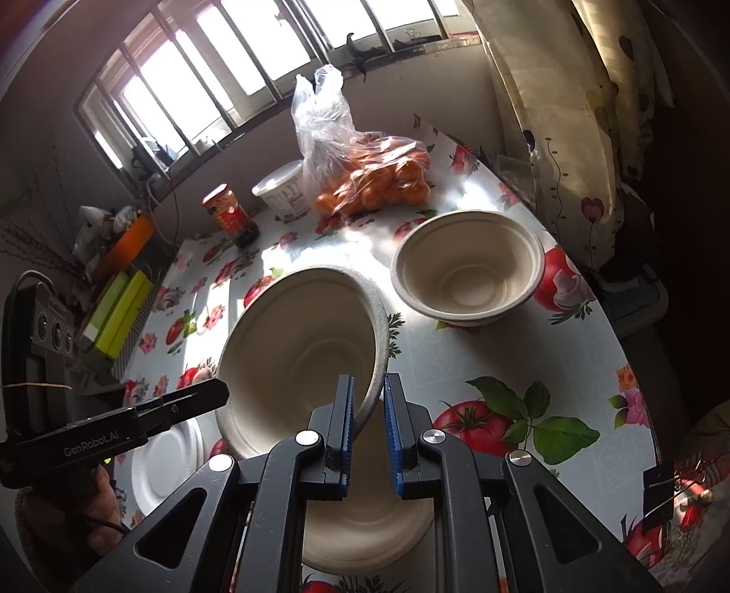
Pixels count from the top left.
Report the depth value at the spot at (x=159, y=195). 64.4cm
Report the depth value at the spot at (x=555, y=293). 21.1cm
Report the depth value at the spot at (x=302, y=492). 6.4cm
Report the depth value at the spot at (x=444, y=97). 48.6cm
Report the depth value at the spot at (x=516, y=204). 27.0cm
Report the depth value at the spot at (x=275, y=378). 19.5cm
